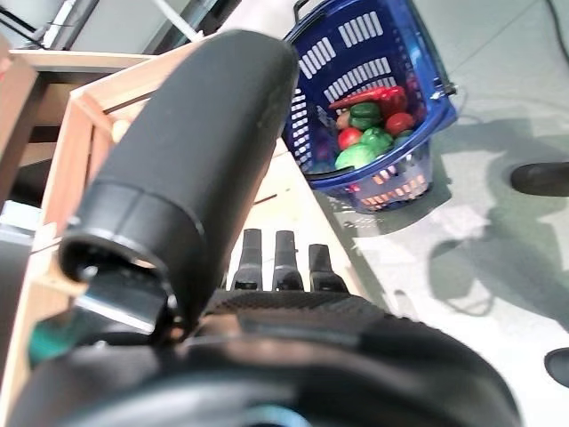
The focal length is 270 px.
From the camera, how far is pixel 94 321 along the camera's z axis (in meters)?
0.049

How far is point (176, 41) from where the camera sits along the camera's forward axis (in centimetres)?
158.0

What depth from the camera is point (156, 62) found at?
599mm

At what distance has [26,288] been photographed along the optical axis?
336 mm

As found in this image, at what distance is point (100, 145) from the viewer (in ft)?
1.934

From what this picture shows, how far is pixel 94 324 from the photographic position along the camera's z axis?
4.9cm

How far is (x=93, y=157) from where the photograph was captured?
551mm

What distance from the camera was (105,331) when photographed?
0.048 m

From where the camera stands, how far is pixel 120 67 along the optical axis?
0.624 meters
